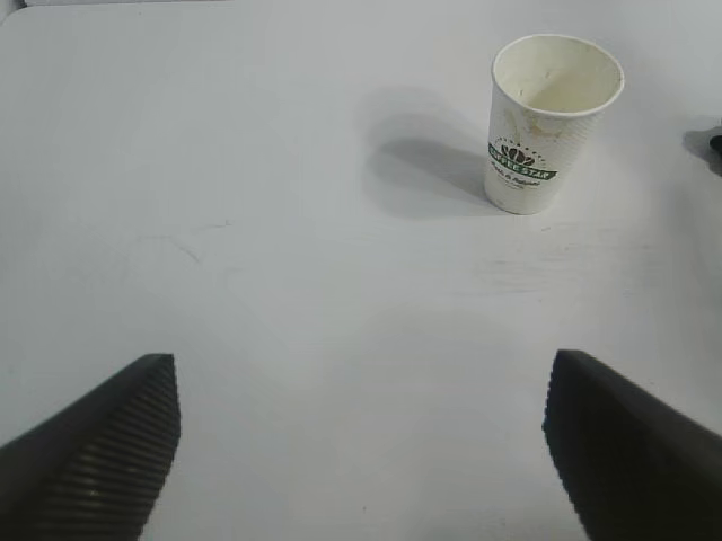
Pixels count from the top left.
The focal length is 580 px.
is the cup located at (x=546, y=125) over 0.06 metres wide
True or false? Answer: true
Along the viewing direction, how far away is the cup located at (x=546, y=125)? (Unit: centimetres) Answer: 37.6 centimetres or so.
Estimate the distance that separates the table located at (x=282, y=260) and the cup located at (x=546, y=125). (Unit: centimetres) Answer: ~21.1 centimetres
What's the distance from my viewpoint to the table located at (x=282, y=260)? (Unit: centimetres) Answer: The depth is 44.1 centimetres.
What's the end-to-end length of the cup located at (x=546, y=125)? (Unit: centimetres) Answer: I'd put the cup located at (x=546, y=125) at 12.6 centimetres.
